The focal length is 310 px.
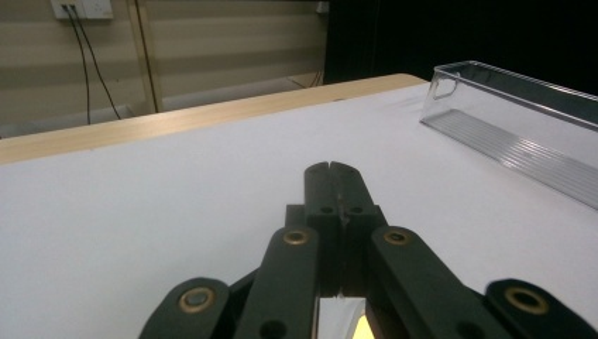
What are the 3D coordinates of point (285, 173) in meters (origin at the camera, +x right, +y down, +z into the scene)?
(-0.013, 0.003, 0.290)

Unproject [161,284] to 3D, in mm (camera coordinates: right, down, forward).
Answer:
(-84, 70, 185)

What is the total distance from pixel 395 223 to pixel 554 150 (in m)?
0.190

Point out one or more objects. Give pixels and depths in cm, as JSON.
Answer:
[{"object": "bin", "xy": [508, 106], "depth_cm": 31.7}]

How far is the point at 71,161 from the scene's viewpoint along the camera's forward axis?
0.271 m

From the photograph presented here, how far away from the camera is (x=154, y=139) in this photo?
31.4 centimetres

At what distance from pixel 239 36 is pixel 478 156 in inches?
54.50

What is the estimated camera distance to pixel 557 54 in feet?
2.581

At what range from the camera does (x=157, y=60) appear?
4.295ft

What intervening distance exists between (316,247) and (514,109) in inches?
13.40

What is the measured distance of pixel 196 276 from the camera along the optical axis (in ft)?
0.629

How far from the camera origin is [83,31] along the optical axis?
1100 millimetres

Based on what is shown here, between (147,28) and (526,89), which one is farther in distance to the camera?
(147,28)

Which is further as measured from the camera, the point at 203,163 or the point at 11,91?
the point at 11,91

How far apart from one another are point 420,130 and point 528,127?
112 mm

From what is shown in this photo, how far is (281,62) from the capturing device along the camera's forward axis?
5.624 feet

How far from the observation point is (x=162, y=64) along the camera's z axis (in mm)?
1331

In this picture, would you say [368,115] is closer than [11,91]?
Yes
